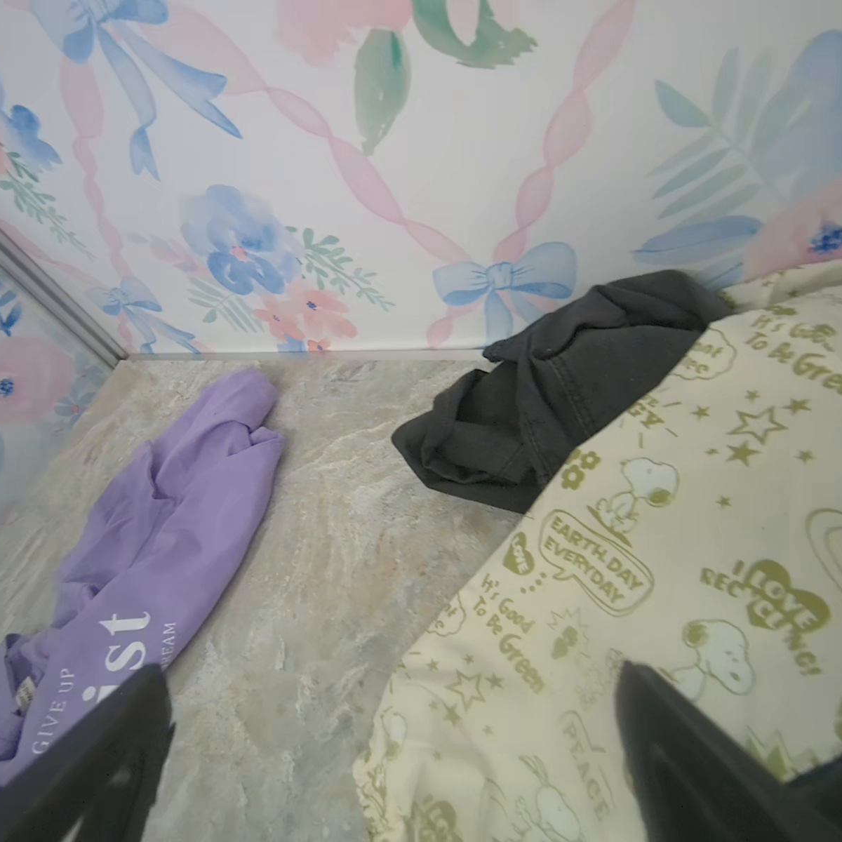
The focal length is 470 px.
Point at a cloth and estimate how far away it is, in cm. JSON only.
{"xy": [488, 445], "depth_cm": 37.1}
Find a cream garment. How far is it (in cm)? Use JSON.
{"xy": [825, 530], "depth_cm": 22.7}
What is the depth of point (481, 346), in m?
0.56
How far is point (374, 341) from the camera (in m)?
0.61
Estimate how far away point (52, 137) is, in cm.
51.1
